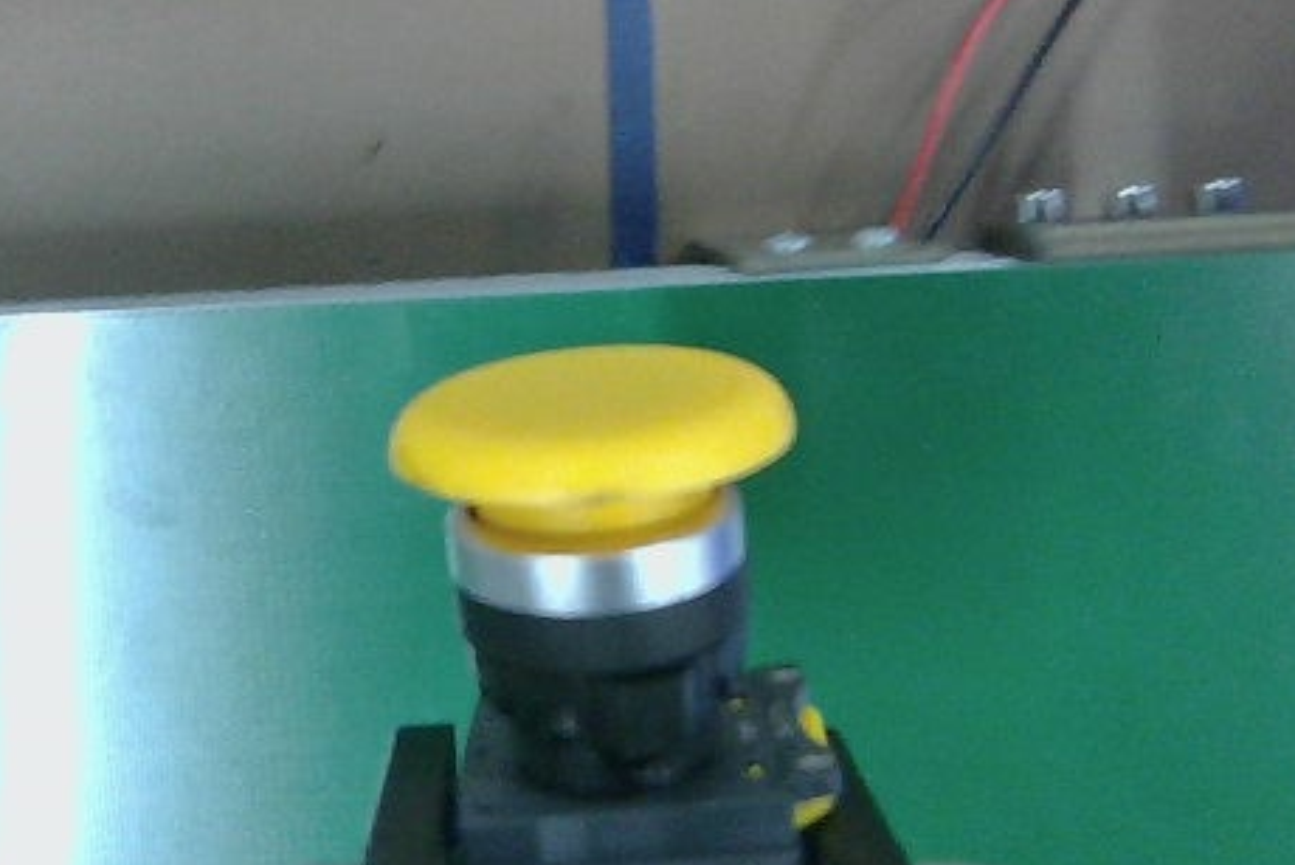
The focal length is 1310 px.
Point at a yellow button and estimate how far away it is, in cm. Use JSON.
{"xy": [564, 446], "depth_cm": 12.4}
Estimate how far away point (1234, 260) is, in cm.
20.5
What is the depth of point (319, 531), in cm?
22.1
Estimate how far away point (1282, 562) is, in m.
0.213
